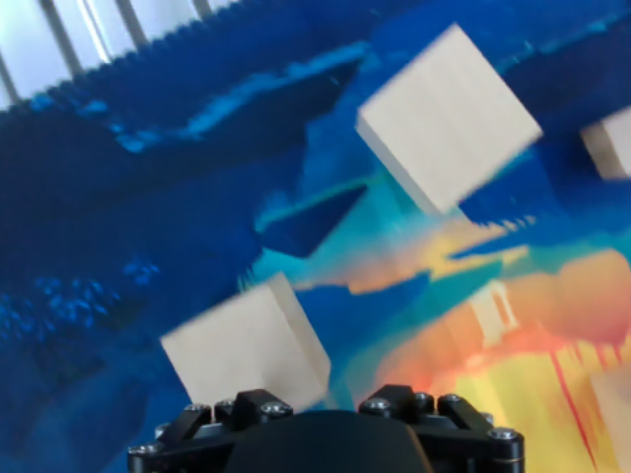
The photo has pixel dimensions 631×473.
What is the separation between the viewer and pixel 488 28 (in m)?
0.33

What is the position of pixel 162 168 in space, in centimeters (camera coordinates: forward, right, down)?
(34.2, -8.7, -3.9)

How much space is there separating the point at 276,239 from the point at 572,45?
19.5 cm

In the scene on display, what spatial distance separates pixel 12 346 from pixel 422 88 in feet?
0.90

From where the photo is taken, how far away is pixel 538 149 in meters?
0.33

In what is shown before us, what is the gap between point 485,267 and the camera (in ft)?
1.09

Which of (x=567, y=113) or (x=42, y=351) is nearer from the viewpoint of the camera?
(x=567, y=113)

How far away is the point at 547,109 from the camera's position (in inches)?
12.88

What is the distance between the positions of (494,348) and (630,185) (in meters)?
0.12

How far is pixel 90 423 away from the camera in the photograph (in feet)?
1.15

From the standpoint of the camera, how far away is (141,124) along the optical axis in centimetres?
34.1

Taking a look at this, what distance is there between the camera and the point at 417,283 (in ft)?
1.10

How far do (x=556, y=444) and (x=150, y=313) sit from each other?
0.804 ft

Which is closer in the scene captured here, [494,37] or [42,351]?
[494,37]

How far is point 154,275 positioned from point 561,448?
254mm

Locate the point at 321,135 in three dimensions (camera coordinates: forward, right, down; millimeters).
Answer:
(336, 3, -57)

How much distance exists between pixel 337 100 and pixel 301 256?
9.0cm

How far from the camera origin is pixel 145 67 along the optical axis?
34.0 cm

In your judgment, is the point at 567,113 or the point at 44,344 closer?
the point at 567,113

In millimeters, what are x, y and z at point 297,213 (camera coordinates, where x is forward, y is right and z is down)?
(339, -10, -13)

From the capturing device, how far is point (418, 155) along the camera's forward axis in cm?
27.4
